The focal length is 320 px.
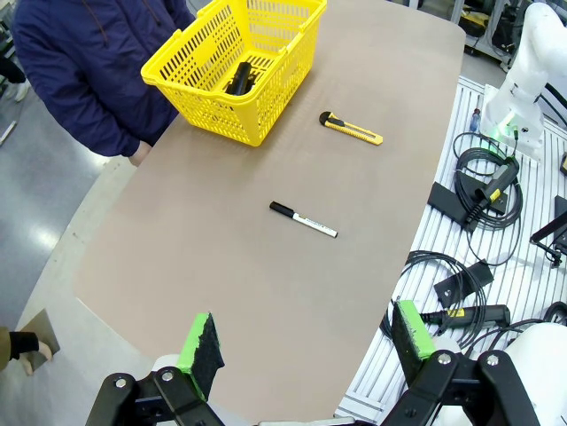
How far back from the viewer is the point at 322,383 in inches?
18.89

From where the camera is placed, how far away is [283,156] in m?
0.650

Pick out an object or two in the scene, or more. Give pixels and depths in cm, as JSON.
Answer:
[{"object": "black stapler", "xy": [239, 78], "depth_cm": 68.5}, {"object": "basket", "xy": [203, 99], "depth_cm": 53.4}]

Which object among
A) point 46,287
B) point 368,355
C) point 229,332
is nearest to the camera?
point 229,332

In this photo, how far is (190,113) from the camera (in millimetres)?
621

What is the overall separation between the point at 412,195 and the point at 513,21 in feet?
7.602

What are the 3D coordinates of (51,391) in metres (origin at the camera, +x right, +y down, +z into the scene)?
(-1.301, 0.987, 1.274)

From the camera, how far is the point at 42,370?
132.5 centimetres

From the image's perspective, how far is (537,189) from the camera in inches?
28.14

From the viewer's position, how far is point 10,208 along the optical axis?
1811 mm

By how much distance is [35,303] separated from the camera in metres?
1.491

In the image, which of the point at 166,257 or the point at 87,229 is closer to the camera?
the point at 166,257

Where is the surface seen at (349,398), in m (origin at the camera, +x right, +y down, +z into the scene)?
(0.140, 0.381, 0.588)

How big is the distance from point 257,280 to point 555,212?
2.752 ft

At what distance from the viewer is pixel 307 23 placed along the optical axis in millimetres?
537

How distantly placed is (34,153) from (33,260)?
94.6 centimetres

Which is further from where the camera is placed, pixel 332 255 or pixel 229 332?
pixel 332 255

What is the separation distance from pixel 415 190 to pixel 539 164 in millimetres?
552
